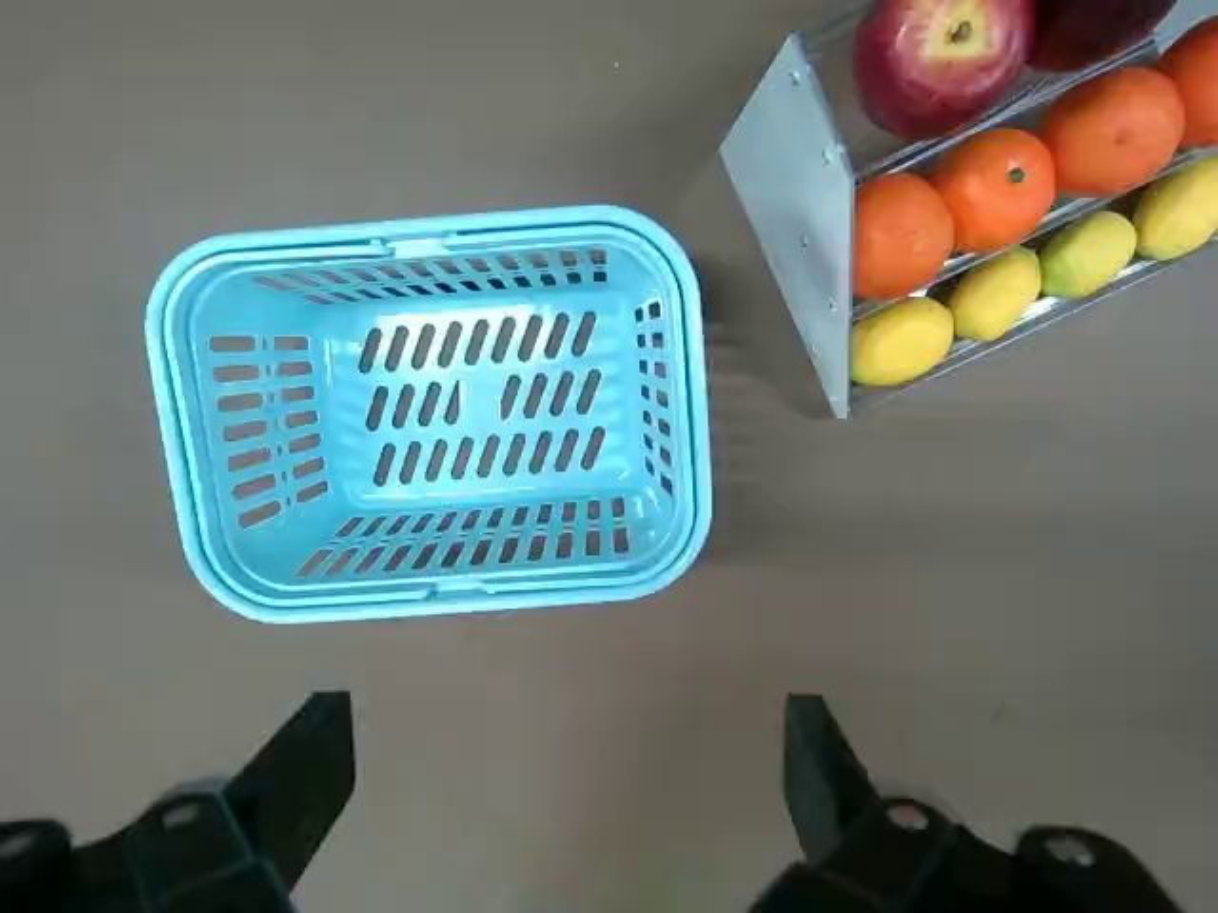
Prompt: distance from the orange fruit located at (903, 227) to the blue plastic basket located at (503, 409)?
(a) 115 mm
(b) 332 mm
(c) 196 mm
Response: (b) 332 mm

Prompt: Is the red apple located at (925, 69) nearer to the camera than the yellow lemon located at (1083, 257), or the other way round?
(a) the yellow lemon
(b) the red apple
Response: (b) the red apple

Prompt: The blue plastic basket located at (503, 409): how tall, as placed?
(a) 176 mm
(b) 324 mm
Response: (a) 176 mm

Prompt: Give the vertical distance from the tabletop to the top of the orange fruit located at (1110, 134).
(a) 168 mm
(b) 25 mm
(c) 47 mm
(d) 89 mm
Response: (a) 168 mm

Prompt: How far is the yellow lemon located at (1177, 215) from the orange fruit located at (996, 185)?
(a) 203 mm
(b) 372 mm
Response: (a) 203 mm

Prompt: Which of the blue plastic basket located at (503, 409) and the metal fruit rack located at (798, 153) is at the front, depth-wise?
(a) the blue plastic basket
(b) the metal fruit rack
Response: (b) the metal fruit rack

